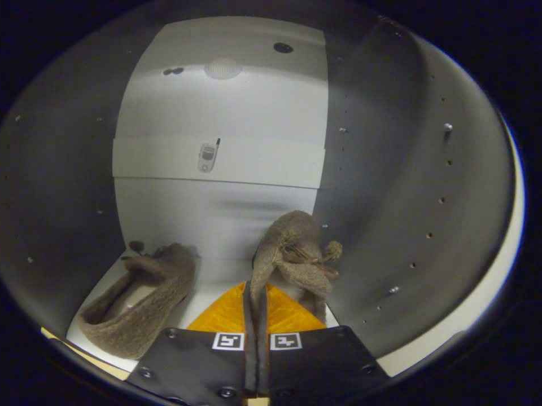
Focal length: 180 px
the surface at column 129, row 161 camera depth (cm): 23
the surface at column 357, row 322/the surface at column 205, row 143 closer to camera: surface at column 357, row 322
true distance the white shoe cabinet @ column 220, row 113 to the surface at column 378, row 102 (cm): 22
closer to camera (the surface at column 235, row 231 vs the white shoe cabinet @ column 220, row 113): white shoe cabinet @ column 220, row 113
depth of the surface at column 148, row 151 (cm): 23
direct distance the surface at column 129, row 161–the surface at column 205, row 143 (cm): 13
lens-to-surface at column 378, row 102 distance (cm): 15
